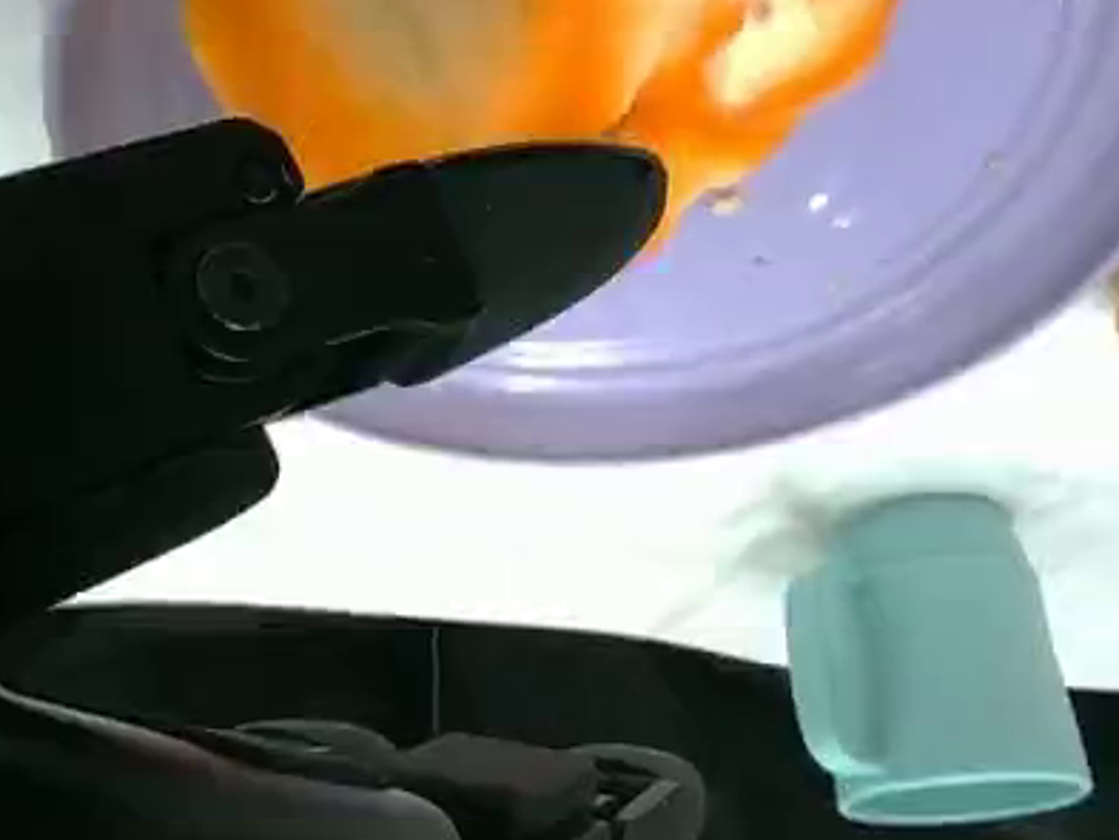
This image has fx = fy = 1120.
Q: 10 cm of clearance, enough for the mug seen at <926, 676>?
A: Yes.
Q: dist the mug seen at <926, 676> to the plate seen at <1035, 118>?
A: ~18.6 cm.
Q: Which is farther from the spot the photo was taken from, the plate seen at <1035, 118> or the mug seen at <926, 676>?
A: The mug.
